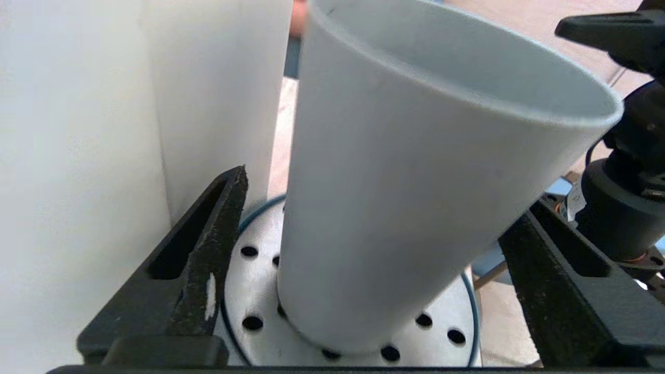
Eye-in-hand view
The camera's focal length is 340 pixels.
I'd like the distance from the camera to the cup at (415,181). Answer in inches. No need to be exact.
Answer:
3 inches
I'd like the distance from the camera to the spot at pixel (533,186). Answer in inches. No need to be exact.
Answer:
3 inches
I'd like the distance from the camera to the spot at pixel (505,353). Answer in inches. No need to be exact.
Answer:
40 inches
